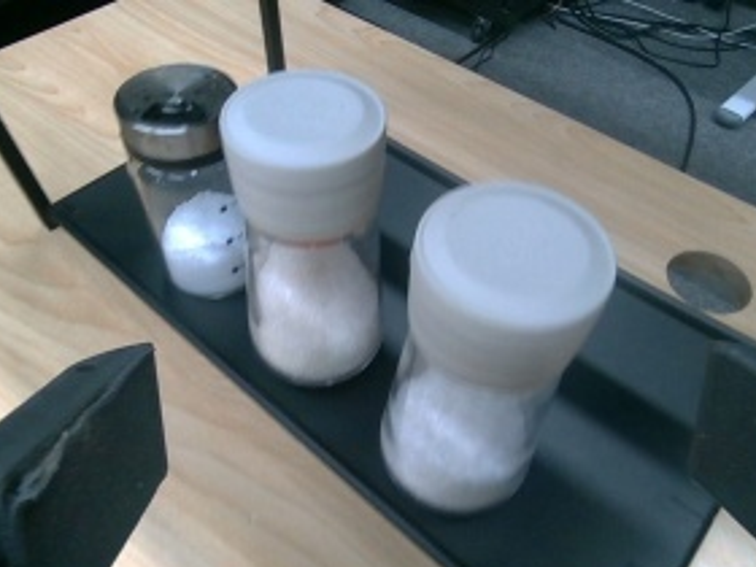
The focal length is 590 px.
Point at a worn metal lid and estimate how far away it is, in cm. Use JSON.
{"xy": [174, 98], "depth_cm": 25.1}
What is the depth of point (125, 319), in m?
0.326
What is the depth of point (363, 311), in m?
0.265
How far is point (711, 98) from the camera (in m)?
1.713
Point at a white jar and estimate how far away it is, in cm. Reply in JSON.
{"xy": [303, 117], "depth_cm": 19.5}
